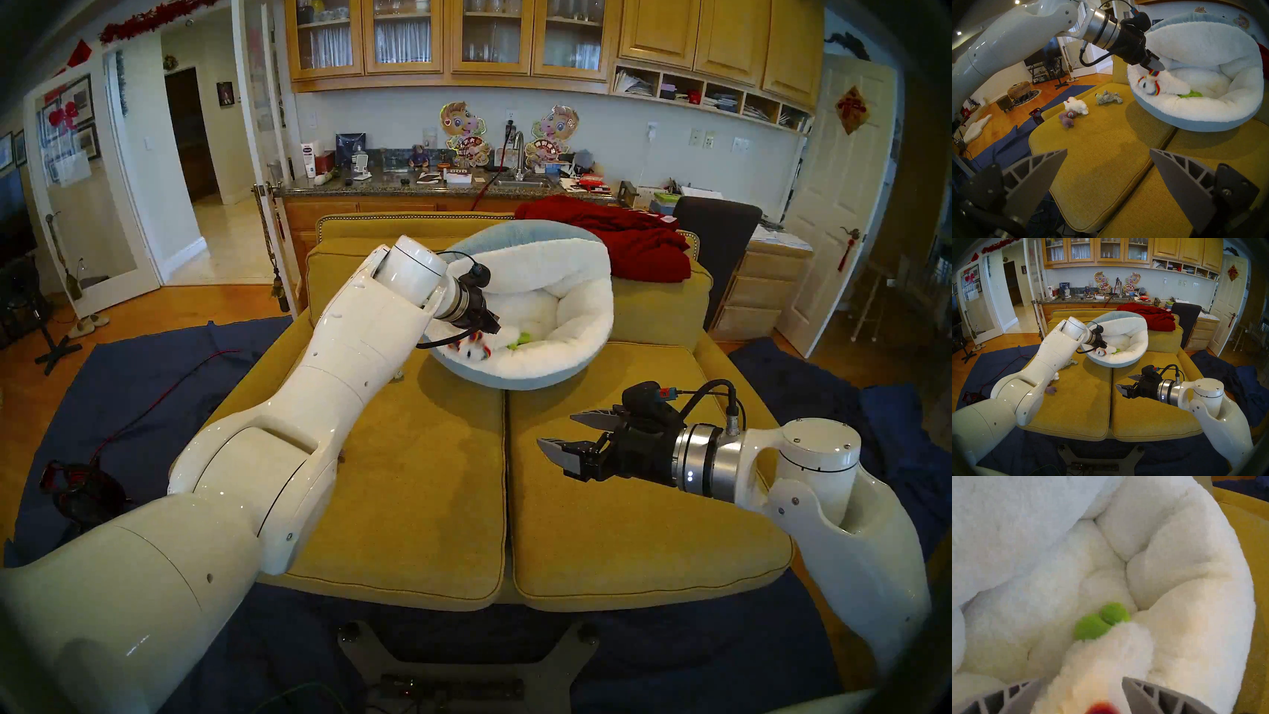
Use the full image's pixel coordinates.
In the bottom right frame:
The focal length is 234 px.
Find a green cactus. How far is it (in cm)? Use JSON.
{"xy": [1102, 624], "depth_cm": 27.0}
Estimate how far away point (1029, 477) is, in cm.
13.9
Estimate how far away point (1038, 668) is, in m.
0.294
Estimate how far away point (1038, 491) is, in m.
0.151
